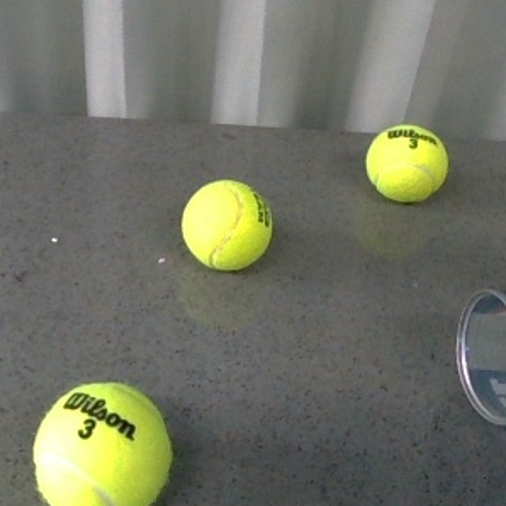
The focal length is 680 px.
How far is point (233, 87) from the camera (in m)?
0.701
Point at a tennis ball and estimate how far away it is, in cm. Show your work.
Position in the image: (104, 455)
Edge pixels: (34, 463), (171, 448)
Span in the image = sqrt((171 - 34)^2 + (463 - 448)^2) = 138 px
True span ≈ 6.6 cm
Depth = focal length * true span / span in the image = 680 * 6.6 / 138 = 32.5 cm
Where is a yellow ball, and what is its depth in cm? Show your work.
Position in the image: (406, 155)
Edge pixels: (367, 163), (447, 163)
Span in the image = 447 - 367 = 80 px
True span ≈ 6.6 cm
Depth = focal length * true span / span in the image = 680 * 6.6 / 80 = 56.1 cm
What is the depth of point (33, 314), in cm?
46.2
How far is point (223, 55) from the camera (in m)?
0.684
